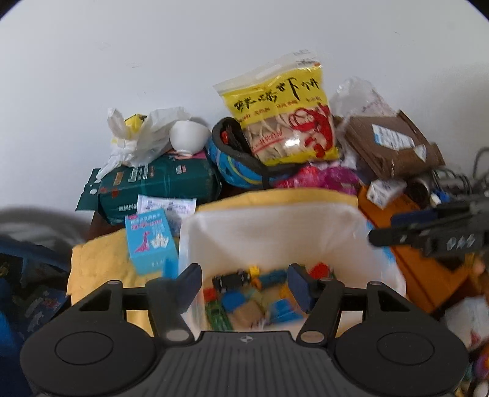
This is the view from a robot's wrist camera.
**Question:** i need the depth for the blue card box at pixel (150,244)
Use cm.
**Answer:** 36 cm

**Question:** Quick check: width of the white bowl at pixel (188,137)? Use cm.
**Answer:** 9 cm

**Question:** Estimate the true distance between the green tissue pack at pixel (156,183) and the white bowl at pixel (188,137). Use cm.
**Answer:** 13 cm

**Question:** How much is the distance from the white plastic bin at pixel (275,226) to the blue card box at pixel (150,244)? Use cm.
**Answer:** 21 cm

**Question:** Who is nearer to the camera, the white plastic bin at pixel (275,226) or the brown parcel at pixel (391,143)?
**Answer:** The white plastic bin

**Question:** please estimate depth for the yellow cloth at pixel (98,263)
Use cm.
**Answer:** 35 cm

